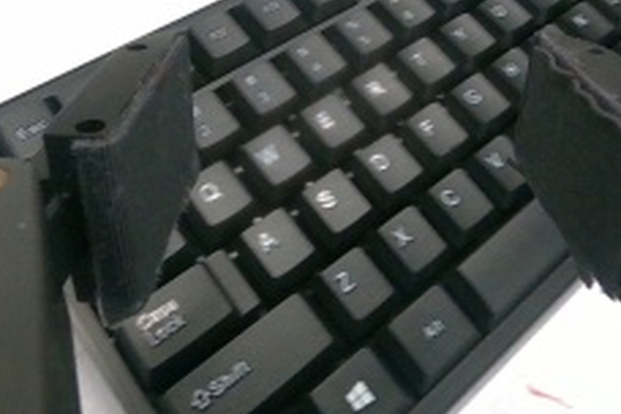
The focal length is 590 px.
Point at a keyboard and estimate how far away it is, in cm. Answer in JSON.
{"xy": [369, 268], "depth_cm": 14.4}
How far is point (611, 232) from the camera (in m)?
0.09
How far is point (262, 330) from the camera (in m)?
0.13
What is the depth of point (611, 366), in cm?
16.1
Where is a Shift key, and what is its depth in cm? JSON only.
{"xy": [219, 404], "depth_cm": 12.4}
